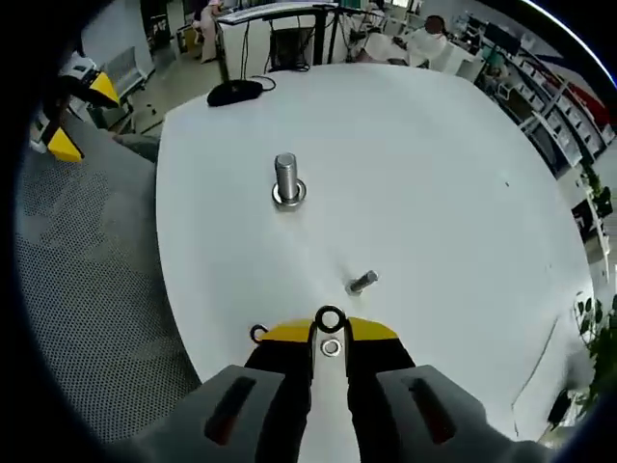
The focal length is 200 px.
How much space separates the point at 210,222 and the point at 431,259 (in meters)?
0.258

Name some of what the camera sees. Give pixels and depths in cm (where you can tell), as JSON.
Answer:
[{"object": "dark ring washer", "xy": [331, 316]}, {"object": "black mouse", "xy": [233, 92], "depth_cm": 29.0}, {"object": "bolt", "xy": [285, 180], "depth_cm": 18.1}, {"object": "short grey post", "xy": [363, 282], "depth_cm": 15.1}]

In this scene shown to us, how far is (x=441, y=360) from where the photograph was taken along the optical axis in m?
0.164

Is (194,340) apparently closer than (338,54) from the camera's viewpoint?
Yes

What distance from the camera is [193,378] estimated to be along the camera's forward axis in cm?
13.8

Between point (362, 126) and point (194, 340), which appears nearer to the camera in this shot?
point (194, 340)

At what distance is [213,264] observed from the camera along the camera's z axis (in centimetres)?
18.9

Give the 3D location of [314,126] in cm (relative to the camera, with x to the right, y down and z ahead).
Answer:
(-1.2, -15.5, 28.1)

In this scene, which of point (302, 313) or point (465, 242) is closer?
point (302, 313)

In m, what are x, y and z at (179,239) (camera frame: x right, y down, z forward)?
(-0.168, 0.012, 0.196)

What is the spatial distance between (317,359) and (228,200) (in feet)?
0.646

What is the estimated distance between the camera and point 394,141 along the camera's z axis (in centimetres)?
28.4

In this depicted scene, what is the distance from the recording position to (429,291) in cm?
19.6

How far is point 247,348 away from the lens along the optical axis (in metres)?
0.160

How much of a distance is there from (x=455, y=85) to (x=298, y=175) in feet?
2.447

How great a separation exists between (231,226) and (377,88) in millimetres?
409

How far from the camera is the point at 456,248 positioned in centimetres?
22.0

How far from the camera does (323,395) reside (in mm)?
146
